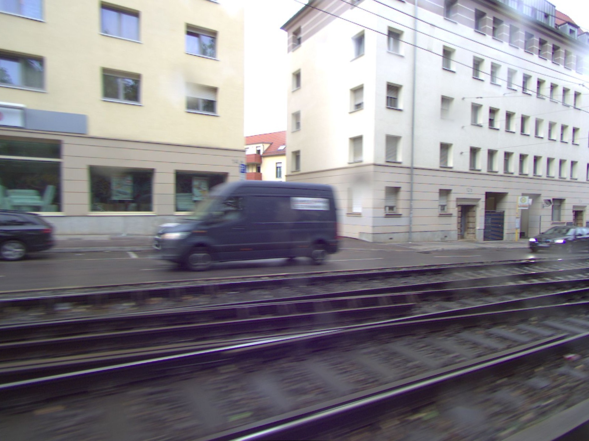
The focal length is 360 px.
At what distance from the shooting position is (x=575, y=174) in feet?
110

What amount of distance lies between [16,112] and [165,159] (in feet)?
19.6

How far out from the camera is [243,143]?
65.1 feet

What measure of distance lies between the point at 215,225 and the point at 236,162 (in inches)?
393

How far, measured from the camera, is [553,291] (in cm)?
749

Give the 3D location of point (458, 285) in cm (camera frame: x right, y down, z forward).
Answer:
(337, 128, 746)

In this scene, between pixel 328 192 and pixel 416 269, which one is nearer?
pixel 416 269

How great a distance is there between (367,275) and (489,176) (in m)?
21.9

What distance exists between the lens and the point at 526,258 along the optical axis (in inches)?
512

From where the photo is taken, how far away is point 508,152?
28.1m

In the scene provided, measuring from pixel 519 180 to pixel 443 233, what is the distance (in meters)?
9.81

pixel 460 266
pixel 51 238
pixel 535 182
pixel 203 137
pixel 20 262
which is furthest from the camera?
pixel 535 182

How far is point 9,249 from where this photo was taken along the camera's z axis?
35.7 ft

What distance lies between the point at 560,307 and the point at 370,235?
1461 cm

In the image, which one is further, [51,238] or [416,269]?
[51,238]

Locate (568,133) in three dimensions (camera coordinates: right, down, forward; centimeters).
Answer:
(2457, -747, 3265)

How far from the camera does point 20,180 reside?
36.0 meters

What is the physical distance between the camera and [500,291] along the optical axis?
7809 mm

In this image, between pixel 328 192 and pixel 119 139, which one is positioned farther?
pixel 119 139

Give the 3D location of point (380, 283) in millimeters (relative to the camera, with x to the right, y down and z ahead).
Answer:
(1732, 1229, 7294)

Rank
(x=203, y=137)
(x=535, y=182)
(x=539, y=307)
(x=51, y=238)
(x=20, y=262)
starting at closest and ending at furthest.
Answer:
(x=539, y=307), (x=20, y=262), (x=51, y=238), (x=203, y=137), (x=535, y=182)

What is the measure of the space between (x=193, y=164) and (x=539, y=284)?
15282 millimetres

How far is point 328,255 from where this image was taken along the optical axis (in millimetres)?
11803
